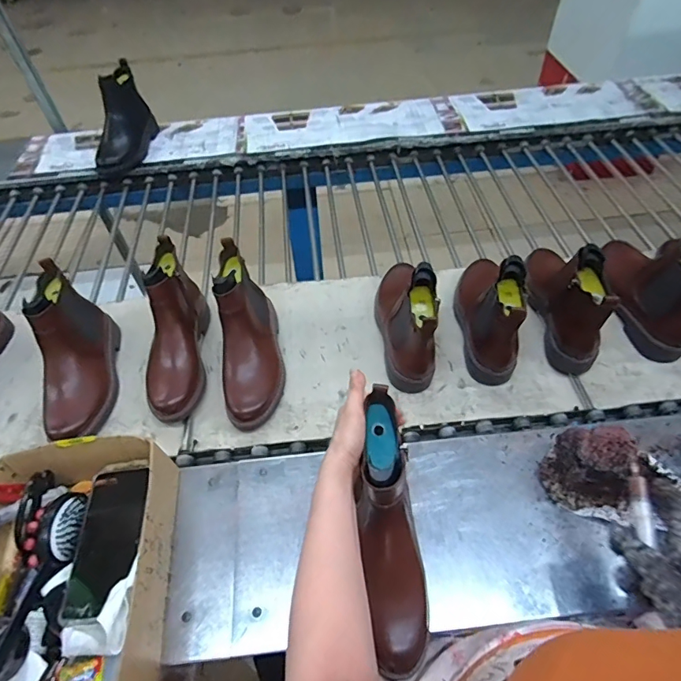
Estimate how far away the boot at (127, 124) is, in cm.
113.0
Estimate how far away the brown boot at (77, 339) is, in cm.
71.7
